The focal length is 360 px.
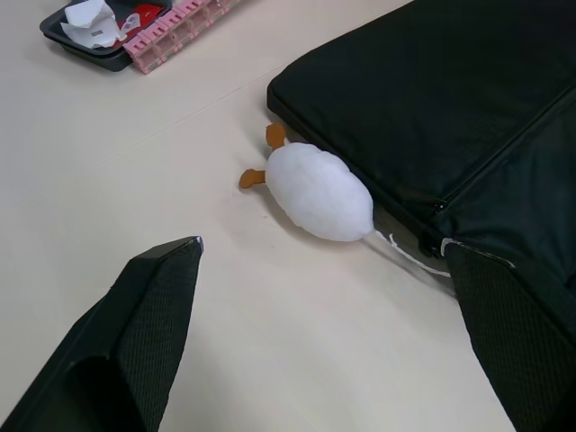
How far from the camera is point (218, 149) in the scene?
338 millimetres

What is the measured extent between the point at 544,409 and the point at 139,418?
7.3cm

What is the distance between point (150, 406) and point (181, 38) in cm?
43.6

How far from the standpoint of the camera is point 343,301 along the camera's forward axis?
0.249m

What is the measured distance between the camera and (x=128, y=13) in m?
0.446

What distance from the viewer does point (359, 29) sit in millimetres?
366

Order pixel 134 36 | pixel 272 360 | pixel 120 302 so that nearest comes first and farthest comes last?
pixel 120 302
pixel 272 360
pixel 134 36

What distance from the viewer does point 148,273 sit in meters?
0.072

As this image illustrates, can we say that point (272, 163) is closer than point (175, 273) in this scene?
No

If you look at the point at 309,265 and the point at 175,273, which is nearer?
the point at 175,273

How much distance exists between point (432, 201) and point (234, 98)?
23.6cm

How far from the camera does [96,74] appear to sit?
1.391ft

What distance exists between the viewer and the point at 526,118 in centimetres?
26.9

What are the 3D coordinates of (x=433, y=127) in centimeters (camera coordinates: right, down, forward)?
(11.4, -6.9, 27.7)

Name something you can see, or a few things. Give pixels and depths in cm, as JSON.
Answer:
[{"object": "white fluffy plush toy", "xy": [319, 191], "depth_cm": 25.5}]

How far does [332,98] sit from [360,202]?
0.110 m

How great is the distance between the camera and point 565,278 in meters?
0.215

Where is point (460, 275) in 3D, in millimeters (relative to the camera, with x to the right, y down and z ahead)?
(45, 16, 91)
